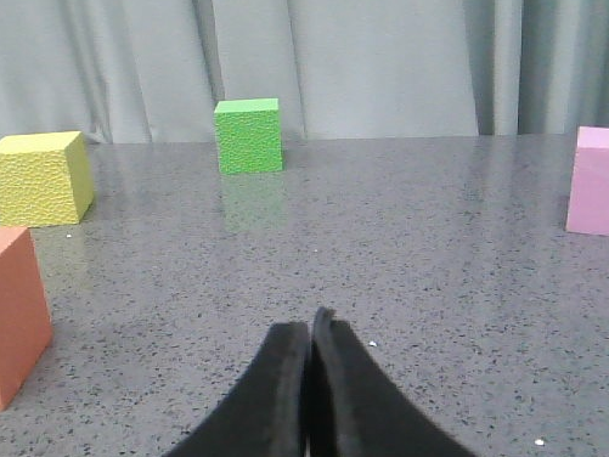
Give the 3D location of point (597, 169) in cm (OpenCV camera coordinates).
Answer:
(18.8, -3.8, 38.3)

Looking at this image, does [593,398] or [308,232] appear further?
[308,232]

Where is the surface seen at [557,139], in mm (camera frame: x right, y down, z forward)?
(269, -95, 634)

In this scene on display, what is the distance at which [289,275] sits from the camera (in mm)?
366

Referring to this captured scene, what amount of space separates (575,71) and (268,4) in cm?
34.1

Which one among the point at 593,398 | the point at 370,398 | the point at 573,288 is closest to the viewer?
the point at 370,398

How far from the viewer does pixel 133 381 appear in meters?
0.275

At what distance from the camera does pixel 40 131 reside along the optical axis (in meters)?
0.726

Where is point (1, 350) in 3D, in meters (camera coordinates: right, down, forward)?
(-0.130, 0.052, 0.259)

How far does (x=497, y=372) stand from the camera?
0.265 meters

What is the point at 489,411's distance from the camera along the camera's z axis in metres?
0.242

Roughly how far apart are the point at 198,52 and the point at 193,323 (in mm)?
433

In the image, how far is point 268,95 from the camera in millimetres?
674

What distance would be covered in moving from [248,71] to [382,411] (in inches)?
24.30

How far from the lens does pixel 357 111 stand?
2.244 feet

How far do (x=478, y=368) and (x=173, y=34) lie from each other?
0.527 m

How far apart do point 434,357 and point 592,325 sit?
8.5 centimetres

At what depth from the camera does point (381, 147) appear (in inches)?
25.44

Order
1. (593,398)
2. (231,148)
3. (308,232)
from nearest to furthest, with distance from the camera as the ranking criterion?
(593,398) → (308,232) → (231,148)

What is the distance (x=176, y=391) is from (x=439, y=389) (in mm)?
115

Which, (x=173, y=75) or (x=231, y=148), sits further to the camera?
(x=173, y=75)

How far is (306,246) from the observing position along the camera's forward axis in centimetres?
40.6
